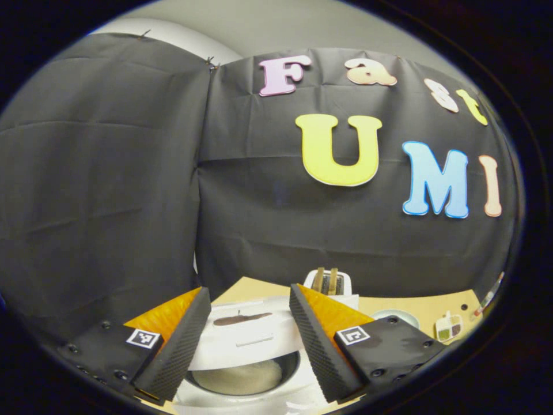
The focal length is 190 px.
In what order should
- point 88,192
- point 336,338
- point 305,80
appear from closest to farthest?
point 336,338 < point 88,192 < point 305,80

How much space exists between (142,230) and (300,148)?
0.645m

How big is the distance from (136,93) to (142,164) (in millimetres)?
332

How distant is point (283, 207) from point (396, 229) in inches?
16.70

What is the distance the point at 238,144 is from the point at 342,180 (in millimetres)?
436

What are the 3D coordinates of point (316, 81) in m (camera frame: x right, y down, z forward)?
(0.194, -0.584, 0.581)

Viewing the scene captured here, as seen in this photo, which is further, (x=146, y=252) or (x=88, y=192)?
(x=146, y=252)

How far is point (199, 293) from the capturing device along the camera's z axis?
0.396ft

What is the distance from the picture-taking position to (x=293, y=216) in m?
0.653

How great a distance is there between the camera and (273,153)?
0.659 metres

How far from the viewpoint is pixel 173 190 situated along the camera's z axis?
0.612m

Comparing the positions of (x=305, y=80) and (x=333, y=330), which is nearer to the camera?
(x=333, y=330)

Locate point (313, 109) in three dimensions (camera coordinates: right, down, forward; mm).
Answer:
(155, -421, 603)

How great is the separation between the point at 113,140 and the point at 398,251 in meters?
1.046

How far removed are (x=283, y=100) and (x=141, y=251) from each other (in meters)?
0.847

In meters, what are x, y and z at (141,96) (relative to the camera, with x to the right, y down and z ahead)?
(-0.466, -0.476, 0.416)

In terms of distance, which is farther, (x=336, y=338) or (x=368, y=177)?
(x=368, y=177)

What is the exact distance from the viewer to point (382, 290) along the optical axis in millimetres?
560

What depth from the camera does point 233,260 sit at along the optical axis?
744 millimetres

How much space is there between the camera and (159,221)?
1.835 feet

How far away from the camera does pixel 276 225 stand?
0.674 meters

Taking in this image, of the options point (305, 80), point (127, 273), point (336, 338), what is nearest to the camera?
point (336, 338)

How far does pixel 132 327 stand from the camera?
5.4cm
